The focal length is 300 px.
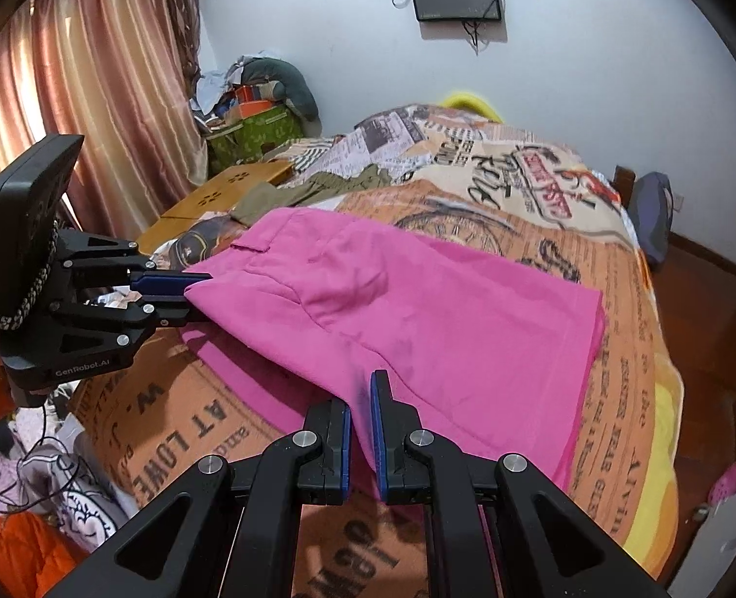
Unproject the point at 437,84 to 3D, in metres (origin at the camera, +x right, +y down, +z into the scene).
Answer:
(0.355, -1.075, 1.198)

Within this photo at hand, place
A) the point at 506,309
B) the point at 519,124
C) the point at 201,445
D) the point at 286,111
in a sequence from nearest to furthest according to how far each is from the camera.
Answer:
the point at 201,445 → the point at 506,309 → the point at 519,124 → the point at 286,111

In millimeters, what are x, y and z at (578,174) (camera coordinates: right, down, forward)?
(404, -240, 433)

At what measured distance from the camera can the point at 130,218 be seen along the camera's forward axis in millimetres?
1228

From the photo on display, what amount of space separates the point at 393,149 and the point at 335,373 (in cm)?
65.2

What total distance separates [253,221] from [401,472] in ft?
1.754

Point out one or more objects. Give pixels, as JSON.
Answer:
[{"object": "backpack", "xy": [653, 218]}, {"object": "floor", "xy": [701, 398]}]

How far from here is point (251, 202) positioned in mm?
570

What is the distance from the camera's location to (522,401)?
0.557 feet

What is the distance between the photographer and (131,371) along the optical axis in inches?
6.17

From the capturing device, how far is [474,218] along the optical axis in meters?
0.341

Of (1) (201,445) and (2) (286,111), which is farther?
(2) (286,111)

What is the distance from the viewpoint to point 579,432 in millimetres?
158

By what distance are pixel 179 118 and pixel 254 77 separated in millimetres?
519

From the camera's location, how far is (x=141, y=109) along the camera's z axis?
110.8 cm

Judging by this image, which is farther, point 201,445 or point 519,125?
point 519,125

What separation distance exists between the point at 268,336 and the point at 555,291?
24.3 cm

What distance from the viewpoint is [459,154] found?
0.589m
